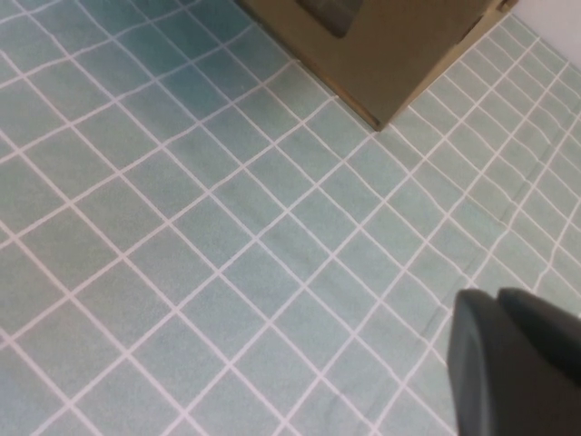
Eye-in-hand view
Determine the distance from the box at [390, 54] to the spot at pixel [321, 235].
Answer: 15.6 cm
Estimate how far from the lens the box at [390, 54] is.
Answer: 43.8 cm
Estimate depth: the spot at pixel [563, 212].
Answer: 54.0 cm
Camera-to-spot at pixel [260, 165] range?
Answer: 42.5 cm
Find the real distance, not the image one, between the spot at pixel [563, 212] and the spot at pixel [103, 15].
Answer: 45.4 cm
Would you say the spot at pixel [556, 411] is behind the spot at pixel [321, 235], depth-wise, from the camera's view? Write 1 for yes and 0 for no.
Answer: 0
